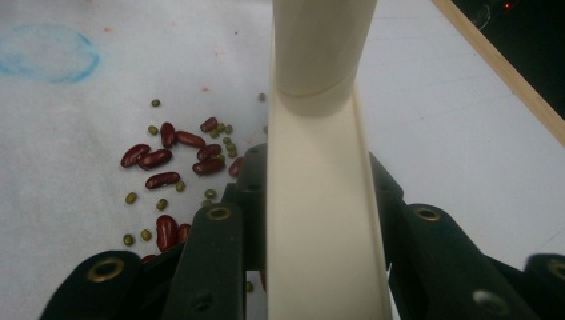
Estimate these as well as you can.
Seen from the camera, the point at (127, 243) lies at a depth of 12 centimeters.
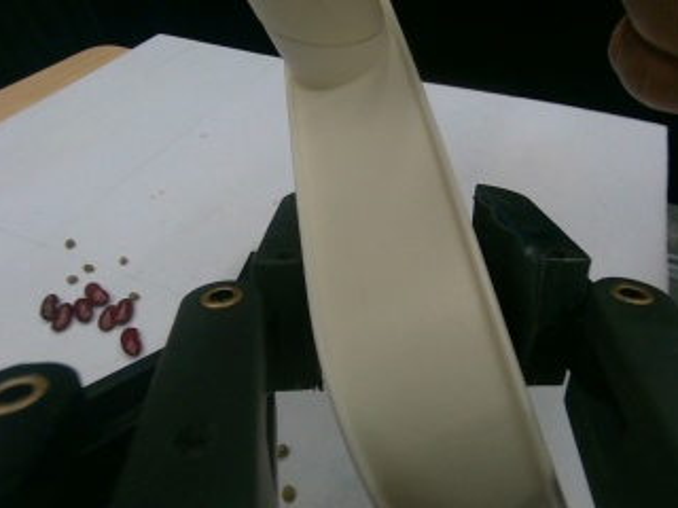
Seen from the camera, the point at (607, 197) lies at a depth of 29 centimeters.
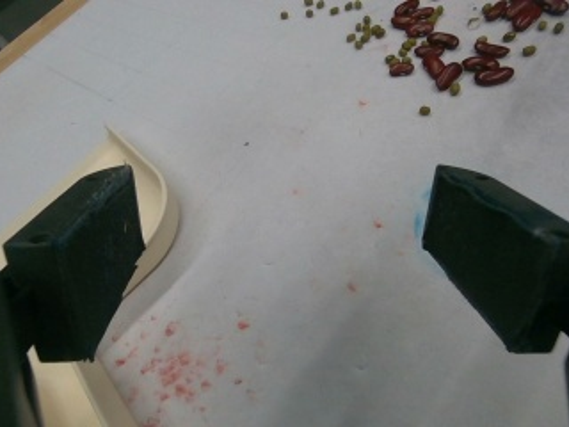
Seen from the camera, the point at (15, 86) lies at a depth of 31 centimeters.
